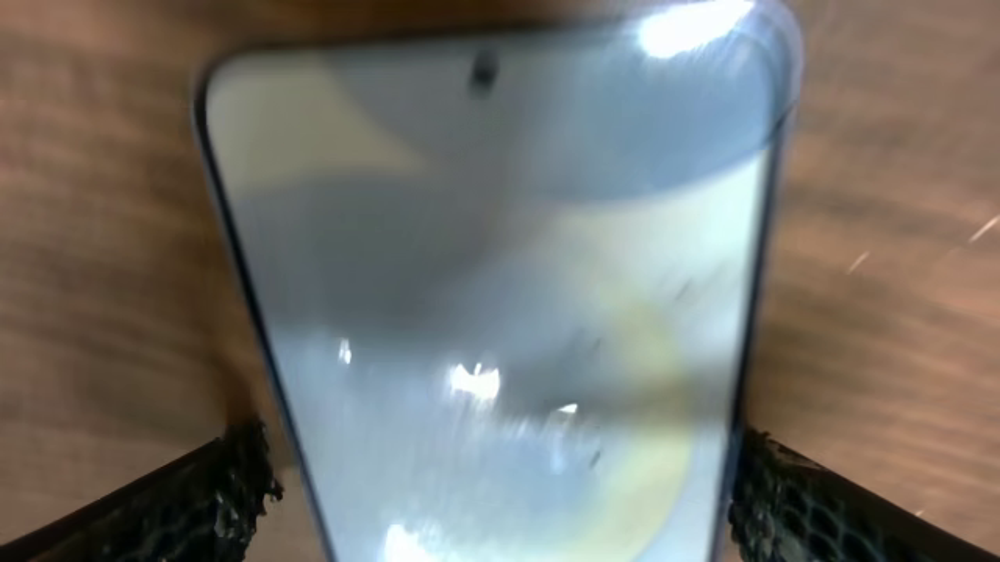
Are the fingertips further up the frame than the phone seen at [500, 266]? No.
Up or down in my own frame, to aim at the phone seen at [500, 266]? It's up.
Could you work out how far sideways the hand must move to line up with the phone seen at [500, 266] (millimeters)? 1 mm to the right, more or less.
